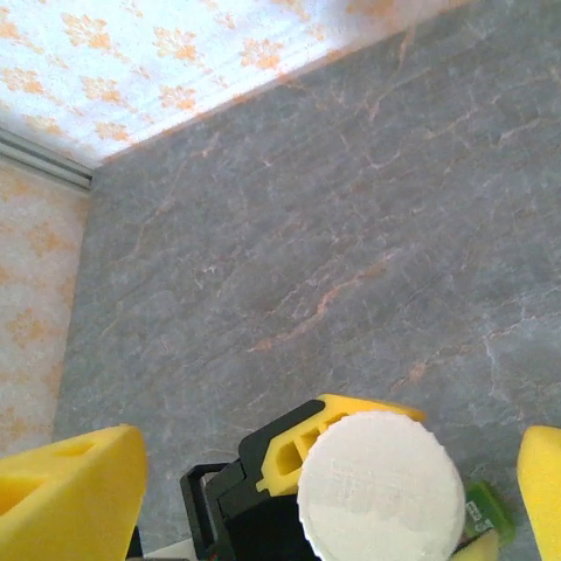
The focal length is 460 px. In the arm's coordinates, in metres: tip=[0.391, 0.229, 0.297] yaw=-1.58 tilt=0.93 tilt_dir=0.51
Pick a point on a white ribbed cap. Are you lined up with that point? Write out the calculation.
White ribbed cap: pixel (381, 490)
Where the gripper would land if lowered vertically: (403, 442)
Gap right in the image ≈ -0.004 m
Gap up in the image ≈ -0.012 m
Image right, in the arm's axes = (cos(yaw), sin(yaw)) = (cos(-1.58), sin(-1.58)) = (-0.009, -1.000)
Image up, in the arm's axes = (-sin(yaw), cos(yaw)) = (1.000, -0.009)
Move = gap right × image right + gap up × image up = -0.004 × (-0.009, -1.000) + (-0.012) × (1.000, -0.009) = (-0.012, 0.004) m
Target = tip + move = (0.391, 0.229) + (-0.012, 0.004) = (0.379, 0.233) m
Distance to move = √((-0.012)² + 0.004²) = 0.013 m
Lined up (within 0.02 m)? 0.013 < 0.02, so yes
